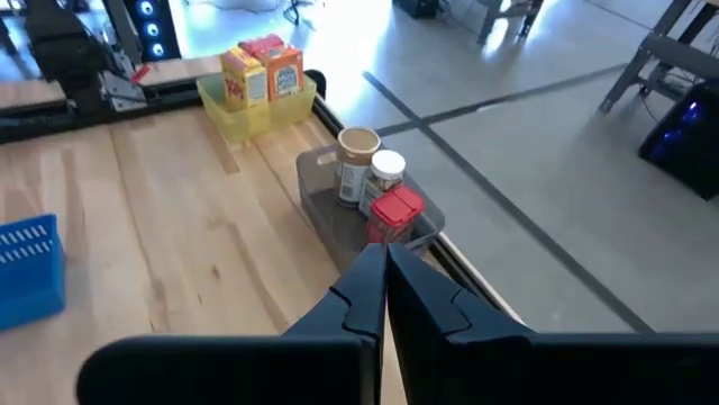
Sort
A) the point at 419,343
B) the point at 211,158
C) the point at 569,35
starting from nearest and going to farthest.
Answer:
the point at 419,343, the point at 211,158, the point at 569,35

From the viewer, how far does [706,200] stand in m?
2.10

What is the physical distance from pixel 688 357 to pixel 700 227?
8.637ft

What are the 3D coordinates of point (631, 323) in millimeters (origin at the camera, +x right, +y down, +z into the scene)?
(1137, 502, 1496)

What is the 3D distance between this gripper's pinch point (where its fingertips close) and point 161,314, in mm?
408

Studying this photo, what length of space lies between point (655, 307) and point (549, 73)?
2.11 meters

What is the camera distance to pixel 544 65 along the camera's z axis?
10.124 ft

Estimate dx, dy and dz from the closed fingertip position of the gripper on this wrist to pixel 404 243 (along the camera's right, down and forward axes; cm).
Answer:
(5.4, 3.8, 38.5)

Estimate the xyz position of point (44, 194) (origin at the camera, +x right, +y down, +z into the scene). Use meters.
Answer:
(-0.445, -0.011, 0.515)

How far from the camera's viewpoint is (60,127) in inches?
23.41

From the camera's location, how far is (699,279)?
5.579ft

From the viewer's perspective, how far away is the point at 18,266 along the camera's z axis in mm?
437

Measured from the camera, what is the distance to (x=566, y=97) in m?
2.75

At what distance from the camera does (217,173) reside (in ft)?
1.91

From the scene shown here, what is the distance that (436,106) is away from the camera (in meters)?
2.44

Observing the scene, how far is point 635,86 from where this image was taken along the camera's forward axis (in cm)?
286.3

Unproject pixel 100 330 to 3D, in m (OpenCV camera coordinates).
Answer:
(-0.284, 0.142, 0.401)

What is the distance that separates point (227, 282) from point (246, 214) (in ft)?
0.37

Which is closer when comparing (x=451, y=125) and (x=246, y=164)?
(x=246, y=164)

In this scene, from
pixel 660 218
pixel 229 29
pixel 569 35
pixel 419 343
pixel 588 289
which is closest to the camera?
pixel 419 343

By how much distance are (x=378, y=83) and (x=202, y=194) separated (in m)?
2.19

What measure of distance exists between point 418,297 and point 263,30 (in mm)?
3248

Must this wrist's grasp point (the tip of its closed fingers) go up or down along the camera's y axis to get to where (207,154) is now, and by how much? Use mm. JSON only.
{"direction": "up", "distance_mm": 97}

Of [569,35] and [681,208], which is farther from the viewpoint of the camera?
[569,35]

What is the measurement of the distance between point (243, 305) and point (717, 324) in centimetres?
204.4

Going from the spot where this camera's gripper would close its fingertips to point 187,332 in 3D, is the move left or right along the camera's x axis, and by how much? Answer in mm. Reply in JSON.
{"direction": "left", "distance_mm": 204}

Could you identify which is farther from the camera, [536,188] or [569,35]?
[569,35]
